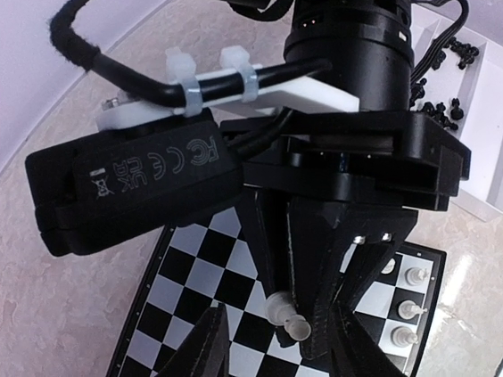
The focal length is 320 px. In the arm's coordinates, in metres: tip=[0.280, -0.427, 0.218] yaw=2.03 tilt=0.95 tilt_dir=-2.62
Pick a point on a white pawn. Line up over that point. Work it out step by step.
White pawn: pixel (403, 337)
Going straight down, the gripper lands at: (281, 319)
Error right in the image: about 0.099 m
Error up in the image: about -0.026 m
Image right, in the arm's axes = (cos(yaw), sin(yaw)) = (cos(2.03), sin(2.03)) = (-0.443, 0.896)
Image up, in the arm's axes = (-sin(yaw), cos(yaw)) = (-0.896, -0.443)
Move = error right * image right + error up * image up = 0.099 * (-0.443, 0.896) + (-0.026) * (-0.896, -0.443) = (-0.021, 0.100) m
Target = tip + move = (0.280, -0.427) + (-0.021, 0.100) = (0.259, -0.327) m
Length of the move = sqrt((-0.021)^2 + 0.100^2) = 0.102 m
Lined up before moving (within 0.02 m)? 0.102 >= 0.02, so no
